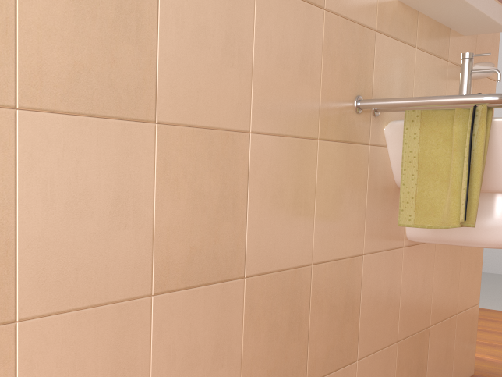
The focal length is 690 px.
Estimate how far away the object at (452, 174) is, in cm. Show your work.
Edge pixels: (446, 109), (446, 228)
Actual size: about 27.3 cm
Size in the image = 228 - 109 = 119 px
Depth = focal length * actual size / size in the image = 690 * 27.3 / 119 = 158.3 cm
